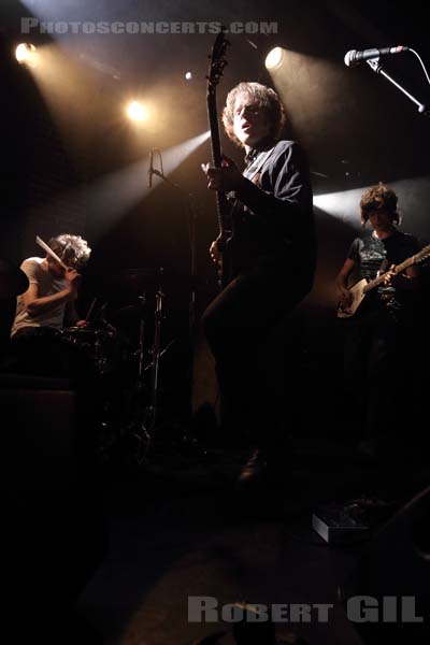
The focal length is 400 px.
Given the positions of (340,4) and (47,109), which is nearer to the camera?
(340,4)

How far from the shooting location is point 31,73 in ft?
15.8

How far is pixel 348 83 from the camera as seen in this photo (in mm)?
4715

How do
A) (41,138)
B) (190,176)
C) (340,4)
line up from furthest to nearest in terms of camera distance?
(190,176) > (41,138) > (340,4)

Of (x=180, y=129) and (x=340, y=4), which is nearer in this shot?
(x=340, y=4)

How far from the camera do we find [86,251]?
420 centimetres

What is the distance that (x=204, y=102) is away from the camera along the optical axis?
5.44 meters

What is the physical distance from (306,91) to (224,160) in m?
3.60

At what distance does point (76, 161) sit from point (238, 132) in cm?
353

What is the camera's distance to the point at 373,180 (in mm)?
5969

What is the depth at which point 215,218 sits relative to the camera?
226 inches

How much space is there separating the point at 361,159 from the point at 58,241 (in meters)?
4.30

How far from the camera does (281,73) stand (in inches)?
188

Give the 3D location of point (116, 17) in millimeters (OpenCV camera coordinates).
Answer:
(-1056, -3271, 4324)

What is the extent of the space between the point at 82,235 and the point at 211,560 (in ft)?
15.2

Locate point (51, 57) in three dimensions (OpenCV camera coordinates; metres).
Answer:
(-1.97, -3.19, 4.85)

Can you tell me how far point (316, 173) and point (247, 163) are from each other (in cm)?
397

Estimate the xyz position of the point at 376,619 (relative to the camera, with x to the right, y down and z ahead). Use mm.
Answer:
(259, 476, 645)

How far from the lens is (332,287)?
6113mm

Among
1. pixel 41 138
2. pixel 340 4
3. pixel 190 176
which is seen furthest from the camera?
pixel 190 176

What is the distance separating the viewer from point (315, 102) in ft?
16.6

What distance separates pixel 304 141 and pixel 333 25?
1.56 metres
